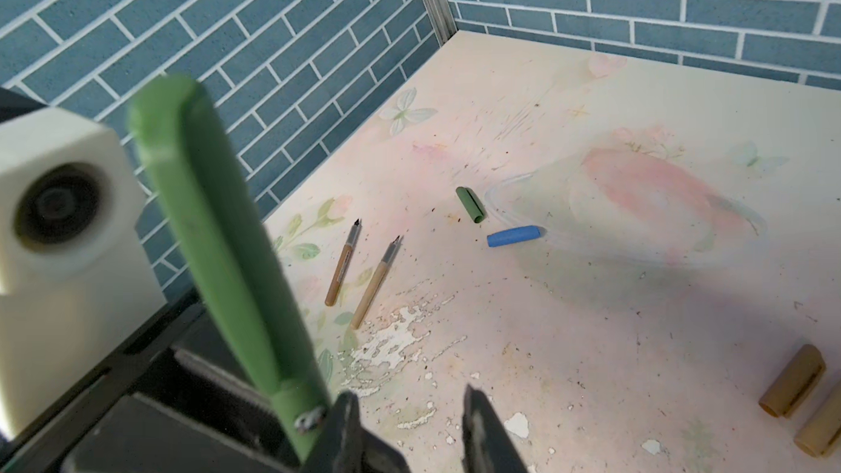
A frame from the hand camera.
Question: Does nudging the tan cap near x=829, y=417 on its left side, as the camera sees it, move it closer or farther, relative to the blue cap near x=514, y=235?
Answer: Farther

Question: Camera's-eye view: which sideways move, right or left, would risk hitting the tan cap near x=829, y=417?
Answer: Right

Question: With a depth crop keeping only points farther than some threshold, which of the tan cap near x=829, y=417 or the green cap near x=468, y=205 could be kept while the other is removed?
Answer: The green cap

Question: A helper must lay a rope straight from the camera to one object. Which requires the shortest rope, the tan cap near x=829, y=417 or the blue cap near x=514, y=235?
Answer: The tan cap

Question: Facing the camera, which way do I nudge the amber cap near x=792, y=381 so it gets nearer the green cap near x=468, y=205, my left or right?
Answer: Right

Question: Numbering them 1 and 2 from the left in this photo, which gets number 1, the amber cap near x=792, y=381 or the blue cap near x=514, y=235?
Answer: The blue cap

